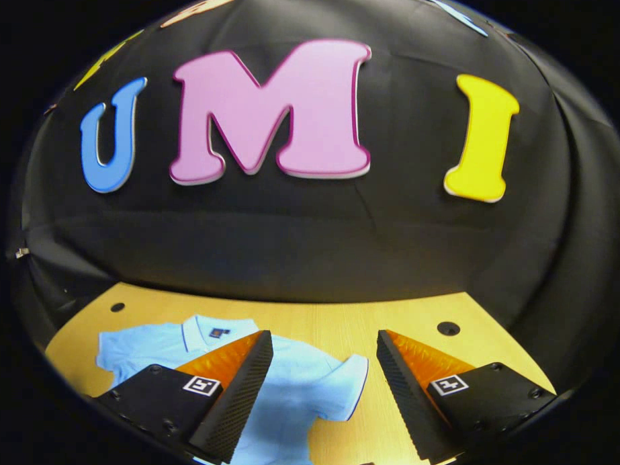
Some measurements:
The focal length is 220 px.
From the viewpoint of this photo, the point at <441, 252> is 38.3cm away.
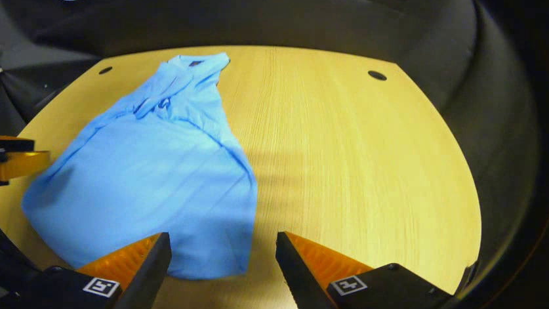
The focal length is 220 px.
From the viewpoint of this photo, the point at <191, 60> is 47.9cm away.
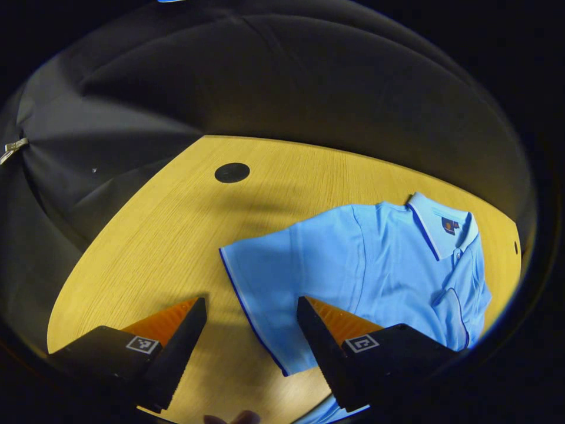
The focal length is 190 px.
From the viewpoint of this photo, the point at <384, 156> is 29.6cm away.
